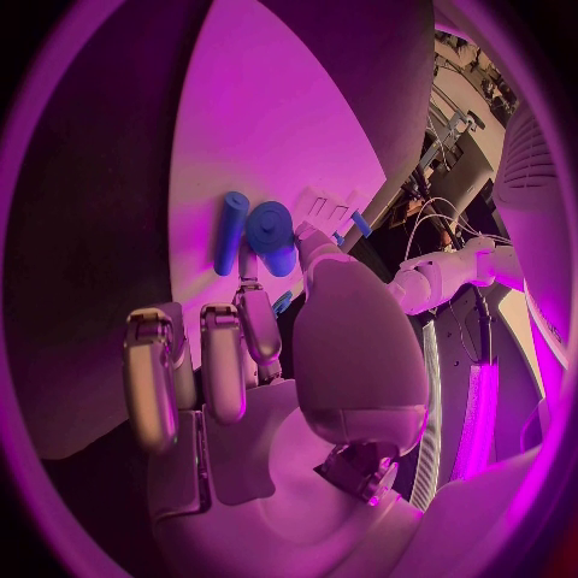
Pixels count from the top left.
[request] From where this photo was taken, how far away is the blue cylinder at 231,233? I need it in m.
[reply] About 0.089m from the camera.
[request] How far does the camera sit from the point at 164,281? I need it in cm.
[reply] I'd say 9.7cm.
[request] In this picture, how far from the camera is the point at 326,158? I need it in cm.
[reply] Somewhere near 11.8cm.
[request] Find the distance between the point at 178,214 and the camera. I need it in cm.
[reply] The camera is 6.9cm from the point at 178,214.
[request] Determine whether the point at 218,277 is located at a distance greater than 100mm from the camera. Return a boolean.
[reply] true
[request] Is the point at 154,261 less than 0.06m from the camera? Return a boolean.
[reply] false
